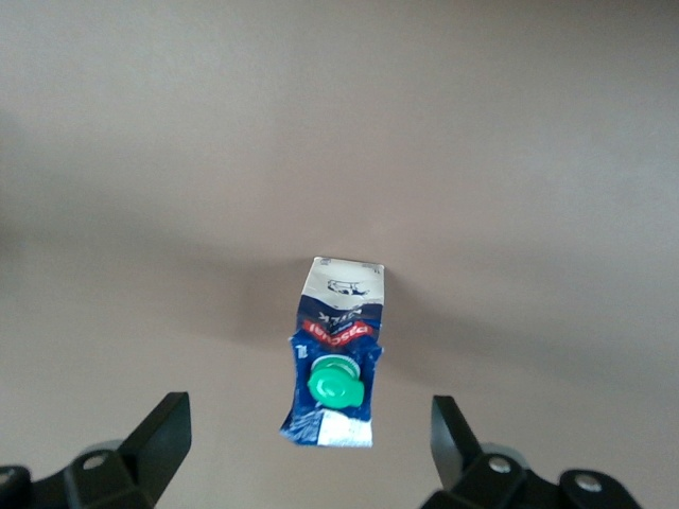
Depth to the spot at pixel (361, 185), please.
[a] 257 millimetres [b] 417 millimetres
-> b
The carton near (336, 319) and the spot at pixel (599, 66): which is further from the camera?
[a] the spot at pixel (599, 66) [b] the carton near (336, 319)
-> a
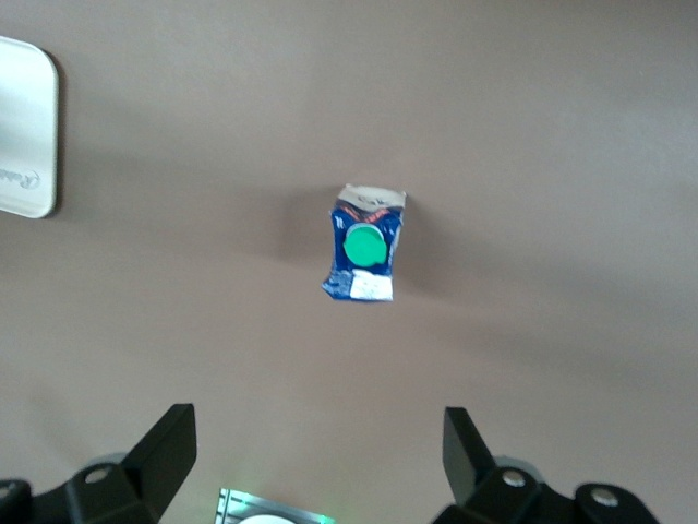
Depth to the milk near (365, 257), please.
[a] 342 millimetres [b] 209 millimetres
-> a
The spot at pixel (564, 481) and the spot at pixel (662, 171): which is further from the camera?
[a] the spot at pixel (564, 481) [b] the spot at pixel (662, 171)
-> a
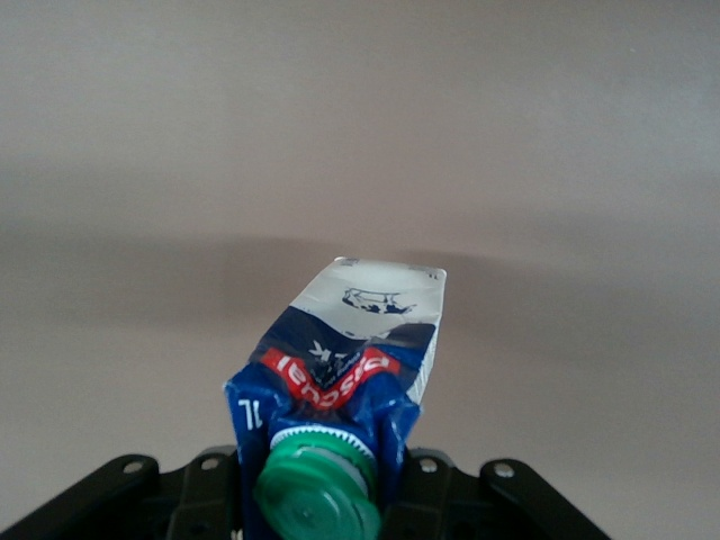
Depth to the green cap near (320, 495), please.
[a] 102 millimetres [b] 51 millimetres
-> a
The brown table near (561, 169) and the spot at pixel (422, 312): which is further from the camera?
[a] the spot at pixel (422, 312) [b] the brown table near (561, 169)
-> b
